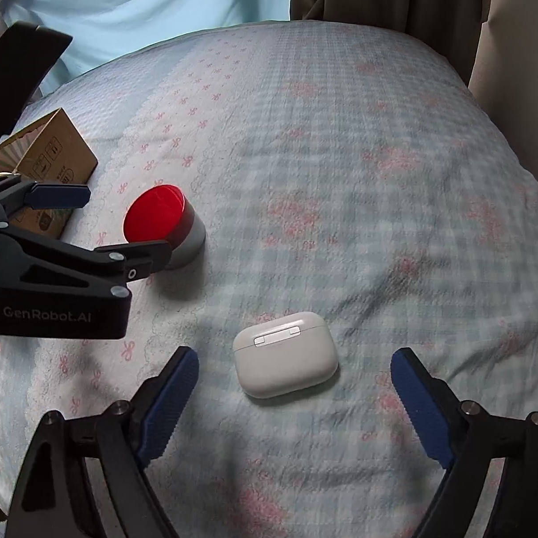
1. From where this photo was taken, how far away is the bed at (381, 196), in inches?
7.7
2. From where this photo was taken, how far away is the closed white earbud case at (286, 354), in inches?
5.6
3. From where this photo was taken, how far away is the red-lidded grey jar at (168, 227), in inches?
6.3
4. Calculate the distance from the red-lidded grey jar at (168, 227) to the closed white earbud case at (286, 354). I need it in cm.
10.7
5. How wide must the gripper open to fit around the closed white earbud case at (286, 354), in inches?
2.2
